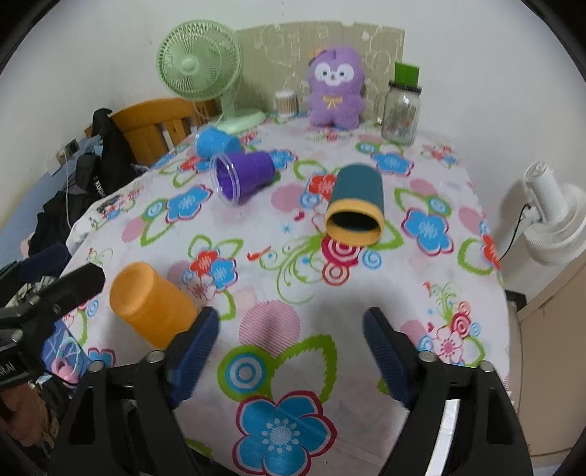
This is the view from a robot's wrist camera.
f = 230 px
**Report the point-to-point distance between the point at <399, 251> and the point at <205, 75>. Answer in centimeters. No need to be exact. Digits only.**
51

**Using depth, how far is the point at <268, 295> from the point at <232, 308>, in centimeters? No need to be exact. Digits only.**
4

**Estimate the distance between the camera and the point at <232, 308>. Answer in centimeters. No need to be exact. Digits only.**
22

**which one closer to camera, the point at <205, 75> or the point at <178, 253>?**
point at <178, 253>

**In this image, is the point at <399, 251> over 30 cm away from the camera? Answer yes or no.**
no

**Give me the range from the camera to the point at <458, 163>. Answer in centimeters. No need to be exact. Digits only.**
40

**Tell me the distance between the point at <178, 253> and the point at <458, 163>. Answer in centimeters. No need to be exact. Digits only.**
58

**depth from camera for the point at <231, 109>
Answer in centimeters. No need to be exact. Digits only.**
54

